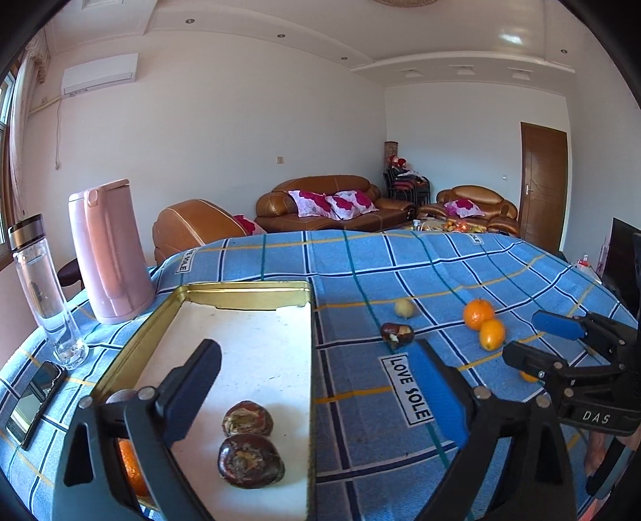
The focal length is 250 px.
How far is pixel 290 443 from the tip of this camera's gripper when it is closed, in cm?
10.4

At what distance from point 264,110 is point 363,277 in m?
2.869

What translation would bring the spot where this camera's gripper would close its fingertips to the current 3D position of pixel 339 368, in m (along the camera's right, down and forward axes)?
(0.028, 0.065, 0.113)

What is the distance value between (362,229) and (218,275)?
2.340m

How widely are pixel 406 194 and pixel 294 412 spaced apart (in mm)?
4049

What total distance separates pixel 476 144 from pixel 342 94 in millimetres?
2346

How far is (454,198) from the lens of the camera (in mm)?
3242

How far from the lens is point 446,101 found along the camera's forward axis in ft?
9.879

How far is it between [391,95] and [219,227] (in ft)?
14.733

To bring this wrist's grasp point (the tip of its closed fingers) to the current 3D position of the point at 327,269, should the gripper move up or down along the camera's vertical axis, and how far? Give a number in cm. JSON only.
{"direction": "up", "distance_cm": 4.3}

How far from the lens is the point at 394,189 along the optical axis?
3776 millimetres

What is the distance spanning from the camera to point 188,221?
1203mm

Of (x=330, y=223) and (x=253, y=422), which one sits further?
(x=330, y=223)

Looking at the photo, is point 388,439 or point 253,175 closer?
point 388,439

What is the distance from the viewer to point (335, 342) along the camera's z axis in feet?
0.927

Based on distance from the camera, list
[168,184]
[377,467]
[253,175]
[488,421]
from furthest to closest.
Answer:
1. [253,175]
2. [168,184]
3. [377,467]
4. [488,421]

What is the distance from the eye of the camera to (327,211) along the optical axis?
8.262 feet

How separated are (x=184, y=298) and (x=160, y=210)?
7.319 ft

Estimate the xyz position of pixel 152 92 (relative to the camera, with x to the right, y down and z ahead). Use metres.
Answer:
(-1.562, -1.762, 1.488)

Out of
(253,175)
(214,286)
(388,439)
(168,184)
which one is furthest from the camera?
(253,175)

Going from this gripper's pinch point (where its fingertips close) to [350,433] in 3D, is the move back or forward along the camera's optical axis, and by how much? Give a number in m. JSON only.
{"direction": "forward", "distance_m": 0.040}

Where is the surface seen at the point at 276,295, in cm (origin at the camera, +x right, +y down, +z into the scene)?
(-5.0, 2.8, 33.1)

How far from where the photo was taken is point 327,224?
2.283 metres

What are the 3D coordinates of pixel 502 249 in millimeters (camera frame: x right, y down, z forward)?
(446, -59, 450)

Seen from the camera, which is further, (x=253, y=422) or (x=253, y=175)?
(x=253, y=175)

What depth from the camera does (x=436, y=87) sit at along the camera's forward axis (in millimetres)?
3010

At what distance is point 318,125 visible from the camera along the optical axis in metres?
2.997
